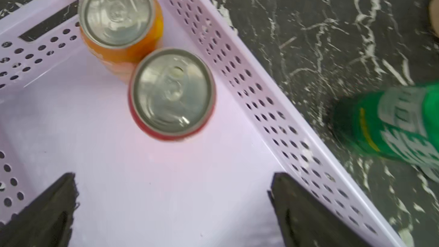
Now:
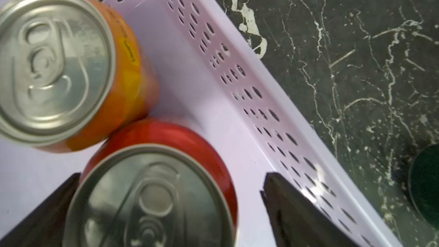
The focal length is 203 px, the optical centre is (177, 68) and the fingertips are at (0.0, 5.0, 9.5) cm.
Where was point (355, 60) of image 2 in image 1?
[296, 43]
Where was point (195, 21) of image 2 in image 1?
[189, 9]
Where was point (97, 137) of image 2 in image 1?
[140, 56]
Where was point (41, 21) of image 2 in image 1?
out of view
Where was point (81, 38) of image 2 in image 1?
[136, 2]
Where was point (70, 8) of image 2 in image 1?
out of view
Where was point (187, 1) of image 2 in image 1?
out of view
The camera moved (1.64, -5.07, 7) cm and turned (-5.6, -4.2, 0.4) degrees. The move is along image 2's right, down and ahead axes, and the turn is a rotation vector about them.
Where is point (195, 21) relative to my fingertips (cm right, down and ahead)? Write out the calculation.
In image 1: (189, 9)
Lens distortion: small
With the camera's turn undone = (189, 9) rotated by (5.6, 4.2, -0.4) degrees = (204, -14)
Disparity in y = -14 − 21 = -35 px
Pixels from centre = -14 − 68 = -82 px
Depth = (focal length × move down − pixels from centre × move ahead) / disparity = (203 × (-5.07) − (-82) × 7) / (-35) = (-1029.21 − (-574)) / (-35) = -455.21 / (-35) = 13.0 cm
Right of the camera ≈ 1.2 cm
Down from the camera ≈ -2.8 cm
Offset = (right, down, depth) − fingertips = (1.2, -2.8, 13.0) − (0.0, 5.0, 9.5) = (1.2, -7.8, 3.5) cm
If I closed now, would that point be between the fingertips? no
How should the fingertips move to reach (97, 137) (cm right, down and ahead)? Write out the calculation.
In image 1: (140, 56)
Lens distortion: small
With the camera's turn undone = (140, 56) rotated by (5.6, 4.2, -0.4) degrees = (155, 36)
Disparity in y = 36 − 137 = -101 px
Pixels from centre = 36 − 68 = -32 px
Depth = (focal length × move down − pixels from centre × move ahead) / disparity = (203 × (-5.07) − (-32) × 7) / (-101) = (-1029.21 − (-224)) / (-101) = -805.21 / (-101) = 8.0 cm
Right of the camera ≈ -3.1 cm
Down from the camera ≈ 2.5 cm
Offset = (right, down, depth) − fingertips = (-3.1, 2.5, 8.0) − (0.0, 5.0, 9.5) = (-3.1, -2.5, -1.5) cm
If I closed now, would that point be between the fingertips? no
